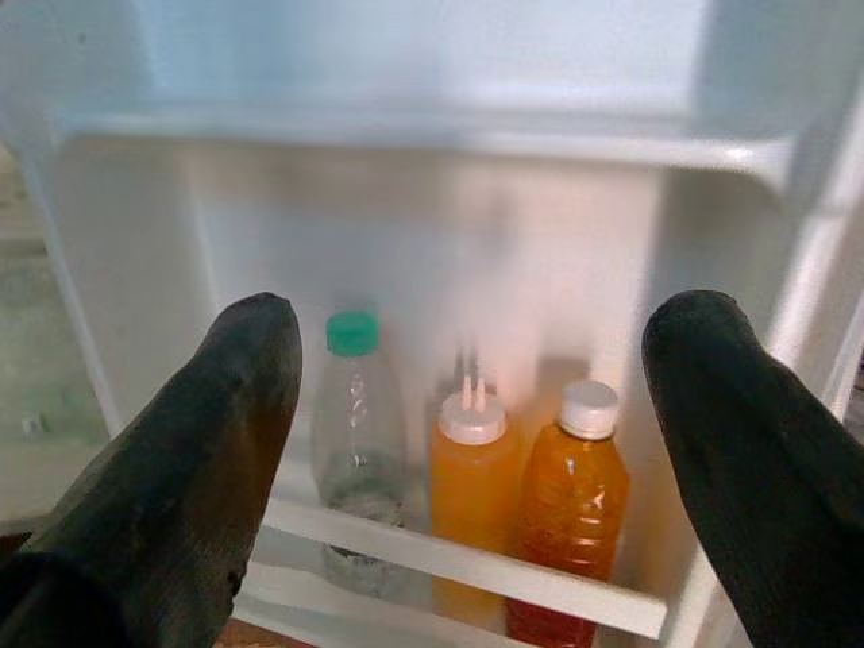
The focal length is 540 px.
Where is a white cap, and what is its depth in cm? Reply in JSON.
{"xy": [589, 401], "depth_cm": 25.0}
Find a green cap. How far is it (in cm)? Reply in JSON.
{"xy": [353, 330], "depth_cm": 29.1}
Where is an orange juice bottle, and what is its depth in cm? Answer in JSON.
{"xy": [574, 482], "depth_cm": 25.5}
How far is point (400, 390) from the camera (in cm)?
32.7
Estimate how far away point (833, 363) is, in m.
0.166
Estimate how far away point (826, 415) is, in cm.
6.7
